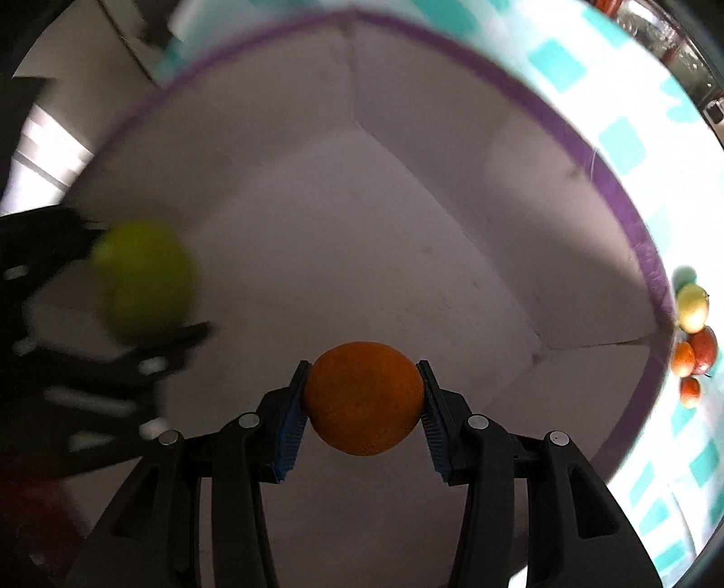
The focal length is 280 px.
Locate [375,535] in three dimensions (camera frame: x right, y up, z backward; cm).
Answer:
(1.0, -16.5, -14.7)

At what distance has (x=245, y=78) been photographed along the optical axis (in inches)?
5.26

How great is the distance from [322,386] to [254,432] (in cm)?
3.2

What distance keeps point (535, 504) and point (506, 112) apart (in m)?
0.136

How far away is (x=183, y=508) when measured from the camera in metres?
0.043

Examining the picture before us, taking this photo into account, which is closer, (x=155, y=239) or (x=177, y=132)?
(x=155, y=239)

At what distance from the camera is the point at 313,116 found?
0.183 meters

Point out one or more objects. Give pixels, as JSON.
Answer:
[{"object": "checked cloth", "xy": [625, 140]}]

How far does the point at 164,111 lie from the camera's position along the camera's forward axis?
0.380 feet

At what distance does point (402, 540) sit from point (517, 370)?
0.150m

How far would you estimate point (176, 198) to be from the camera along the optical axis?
178 mm

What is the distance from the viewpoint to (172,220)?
0.611 ft

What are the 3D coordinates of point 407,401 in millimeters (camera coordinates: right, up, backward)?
(16, -34, -92)

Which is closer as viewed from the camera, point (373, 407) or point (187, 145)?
point (373, 407)

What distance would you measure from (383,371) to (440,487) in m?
0.125

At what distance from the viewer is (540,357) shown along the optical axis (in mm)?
172

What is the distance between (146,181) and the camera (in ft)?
0.496

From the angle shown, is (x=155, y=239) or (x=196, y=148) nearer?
(x=155, y=239)
